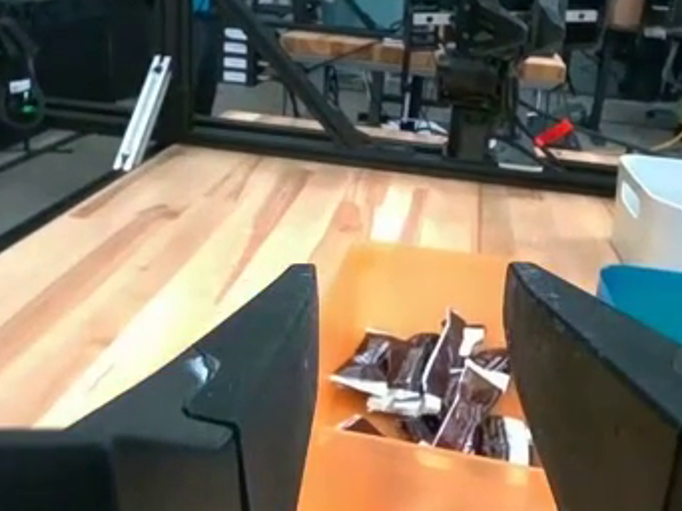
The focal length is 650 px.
I want to point straight at the orange rectangular plastic bin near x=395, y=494. In my camera view, up or down?
Answer: Down
How much approach distance remains between the fingertips and the orange rectangular plastic bin, in centimetres?
Answer: 10.7 cm
